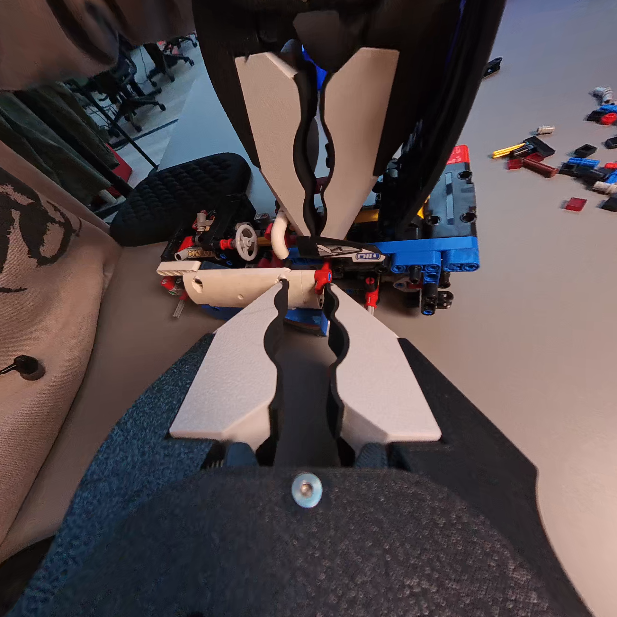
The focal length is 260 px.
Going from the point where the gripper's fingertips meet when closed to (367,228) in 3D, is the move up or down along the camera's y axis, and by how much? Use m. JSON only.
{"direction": "up", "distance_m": 0.032}

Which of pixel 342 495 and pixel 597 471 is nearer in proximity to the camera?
pixel 342 495

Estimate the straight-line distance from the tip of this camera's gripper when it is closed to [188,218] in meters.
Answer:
0.193

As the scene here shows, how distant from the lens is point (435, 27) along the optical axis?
81 mm

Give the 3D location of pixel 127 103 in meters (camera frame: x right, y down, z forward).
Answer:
(-2.002, -2.268, 2.862)

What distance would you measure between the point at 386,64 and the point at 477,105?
0.231m

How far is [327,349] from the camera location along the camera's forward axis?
0.171m

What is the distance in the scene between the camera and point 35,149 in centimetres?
115.4

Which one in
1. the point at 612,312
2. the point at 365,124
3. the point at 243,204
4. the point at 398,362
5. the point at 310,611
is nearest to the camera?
the point at 310,611

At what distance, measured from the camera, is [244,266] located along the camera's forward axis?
0.640 feet

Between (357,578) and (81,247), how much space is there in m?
0.342

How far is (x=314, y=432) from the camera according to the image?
148 millimetres

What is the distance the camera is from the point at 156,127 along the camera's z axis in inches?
107.88

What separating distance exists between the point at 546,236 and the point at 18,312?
38.0 centimetres

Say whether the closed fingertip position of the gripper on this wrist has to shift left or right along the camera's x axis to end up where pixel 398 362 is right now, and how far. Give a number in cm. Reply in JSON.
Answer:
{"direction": "right", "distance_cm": 2.9}

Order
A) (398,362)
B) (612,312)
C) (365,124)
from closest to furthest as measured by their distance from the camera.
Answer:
(398,362), (365,124), (612,312)

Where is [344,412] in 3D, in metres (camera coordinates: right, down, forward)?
(0.010, 0.028, 0.071)

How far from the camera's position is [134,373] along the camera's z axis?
21.4cm

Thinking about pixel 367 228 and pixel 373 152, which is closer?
pixel 373 152

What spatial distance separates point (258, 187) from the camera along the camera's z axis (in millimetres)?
294

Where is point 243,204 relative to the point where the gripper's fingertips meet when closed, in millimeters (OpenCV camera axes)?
(-51, -67, 48)

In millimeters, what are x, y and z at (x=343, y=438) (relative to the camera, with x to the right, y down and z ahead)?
(10, 38, 77)

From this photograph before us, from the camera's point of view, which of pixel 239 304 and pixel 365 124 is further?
pixel 239 304

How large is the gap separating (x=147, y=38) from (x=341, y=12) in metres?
0.219

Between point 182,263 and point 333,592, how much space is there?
19.0 cm

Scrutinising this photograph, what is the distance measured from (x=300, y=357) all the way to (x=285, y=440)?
0.050 meters

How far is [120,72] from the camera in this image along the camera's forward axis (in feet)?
9.021
